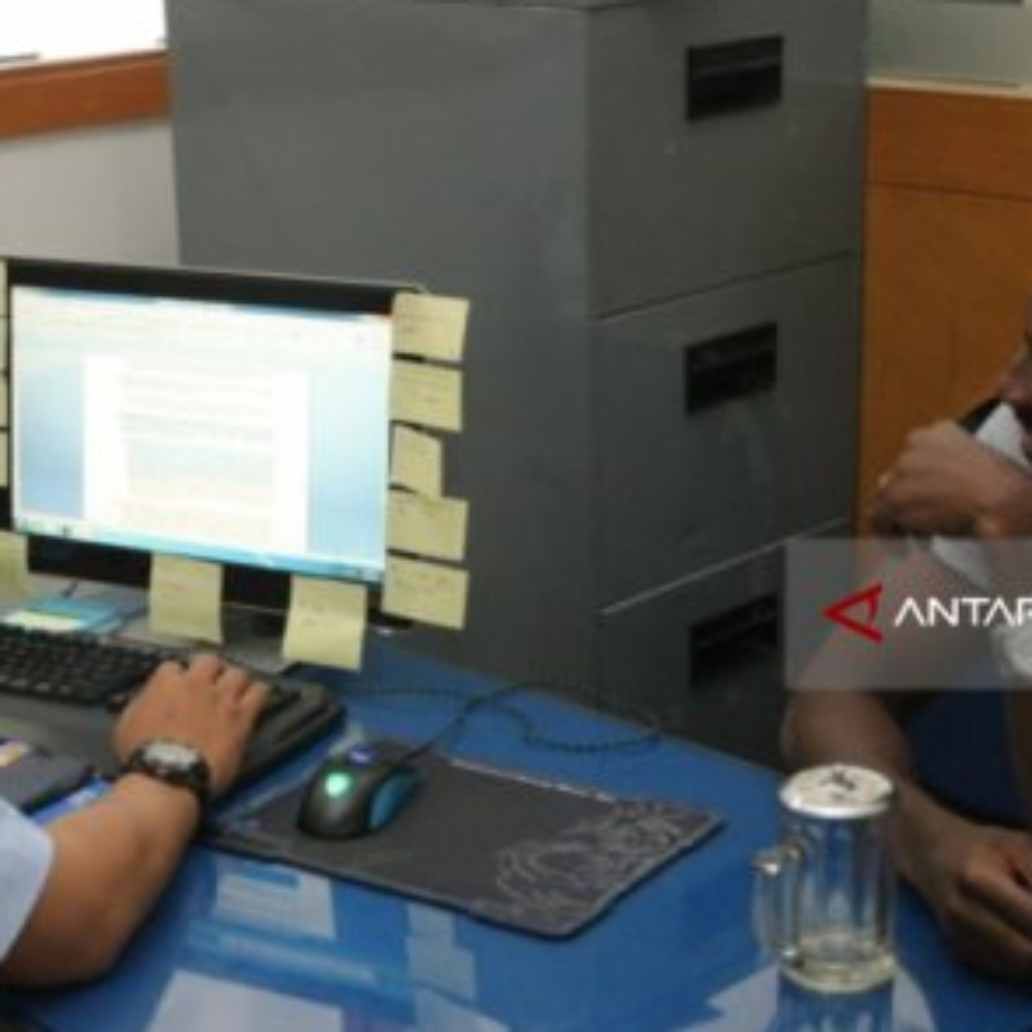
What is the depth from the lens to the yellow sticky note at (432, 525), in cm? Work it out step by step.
Edges: (385, 520), (467, 532)
Actual size across the line of sight ≈ 7.3 cm
Size in the image = √((467 - 385)² + (532 - 520)²) = 83 px
Focal length ≈ 2290 px
Depth = focal length · actual size / size in the image = 2290 · 7.3 / 83 = 201.4 cm
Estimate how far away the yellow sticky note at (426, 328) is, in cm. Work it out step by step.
Edges: (392, 328), (468, 328)
Actual size across the line of sight ≈ 6.5 cm
Size in the image = 468 - 392 = 76 px
Depth = focal length · actual size / size in the image = 2290 · 6.5 / 76 = 195.9 cm
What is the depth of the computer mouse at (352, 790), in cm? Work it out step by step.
Edges: (303, 790), (414, 790)
Actual size across the line of sight ≈ 8.7 cm
Size in the image = 414 - 303 = 111 px
Depth = focal length · actual size / size in the image = 2290 · 8.7 / 111 = 179.5 cm
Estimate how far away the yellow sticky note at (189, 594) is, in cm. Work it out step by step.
Edges: (185, 557), (185, 641)
Actual size across the line of sight ≈ 7.9 cm
Size in the image = 641 - 557 = 84 px
Depth = focal length · actual size / size in the image = 2290 · 7.9 / 84 = 215.4 cm
